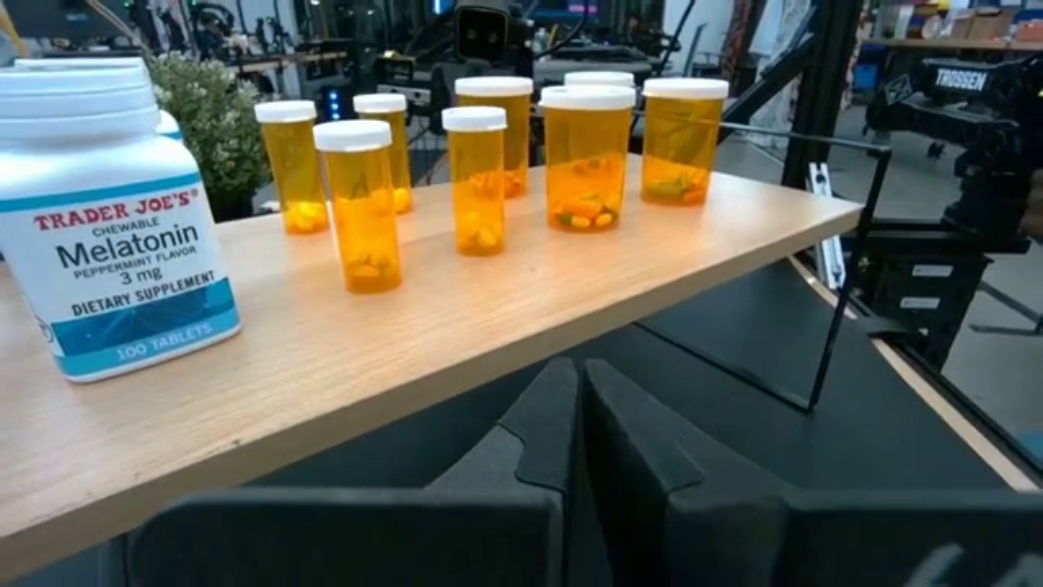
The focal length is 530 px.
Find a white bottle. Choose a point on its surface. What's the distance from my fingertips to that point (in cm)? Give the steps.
Where the fingertips would meet: pixel (574, 390), depth ≈ 11.0 cm
White bottle: pixel (106, 220), depth ≈ 14.1 cm
Forward = object depth − fingertip depth = 14.1 − 11.0 = 3.1 cm
Right of the fingertips ≈ -12.3 cm
Down from the fingertips ≈ -4.0 cm
Straight-line distance = √(forward² + right² + down²) = √(3.1² + (-12.3)² + (-4.0)²) = 13.3 cm
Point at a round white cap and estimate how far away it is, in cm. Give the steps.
Position in the image: (290, 111)
Edges: (255, 111), (315, 111)
Size in pixels = 315 − 255 = 60 px
Actual size ≈ 2.6 cm
Distance = focal length × actual size ÷ size in pixels = 530 × 2.6 ÷ 60 = 23.0 cm
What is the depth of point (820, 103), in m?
0.592
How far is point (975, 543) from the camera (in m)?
0.035
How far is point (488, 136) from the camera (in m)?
0.218
